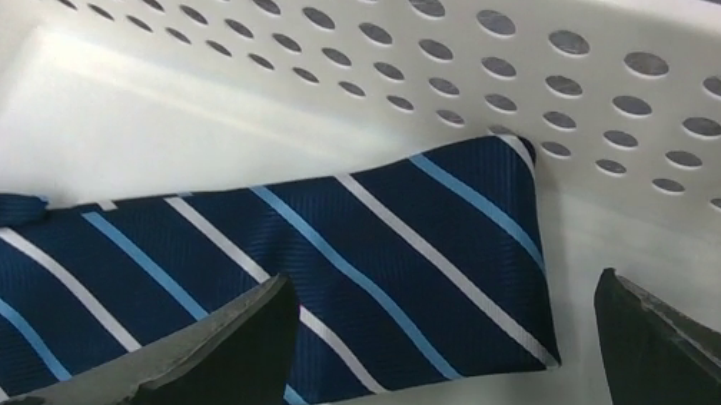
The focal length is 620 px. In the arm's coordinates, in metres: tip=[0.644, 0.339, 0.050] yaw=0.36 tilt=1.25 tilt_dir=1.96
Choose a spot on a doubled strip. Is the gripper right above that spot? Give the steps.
Doubled strip: at (263, 192)
Spot straight below the gripper: (453, 308)
Gap right in the picture ~ -0.057 m
Gap up in the picture ~ 0.038 m
Picture right, in the arm's axes = (cos(yaw), sin(yaw)) = (cos(0.36), sin(0.36)) = (0.936, 0.352)
Picture up, in the arm's axes = (-sin(yaw), cos(yaw)) = (-0.352, 0.936)
Move = gap right * picture right + gap up * picture up = -0.057 * (0.936, 0.352) + 0.038 * (-0.352, 0.936) = (-0.067, 0.016) m
New position = tip + move = (0.644, 0.339) + (-0.067, 0.016) = (0.577, 0.355) m
Distance to move = sqrt((-0.067)**2 + 0.016**2) = 0.069 m
Lined up (within 0.02 m)? 0.069 >= 0.02, so no
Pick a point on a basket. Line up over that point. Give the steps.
Basket: at (132, 35)
Spot straight below the gripper: (453, 308)
Gap right in the picture ~ -0.104 m
Gap up in the picture ~ 0.092 m
Picture right, in the arm's axes = (cos(yaw), sin(yaw)) = (cos(0.36), sin(0.36)) = (0.936, 0.352)
Picture up, in the arm's axes = (-sin(yaw), cos(yaw)) = (-0.352, 0.936)
Move = gap right * picture right + gap up * picture up = -0.104 * (0.936, 0.352) + 0.092 * (-0.352, 0.936) = (-0.130, 0.050) m
New position = tip + move = (0.644, 0.339) + (-0.130, 0.050) = (0.514, 0.389) m
Distance to move = sqrt((-0.130)**2 + 0.050**2) = 0.139 m
Lined up to begin with (within 0.02 m)? 0.139 >= 0.02, so no
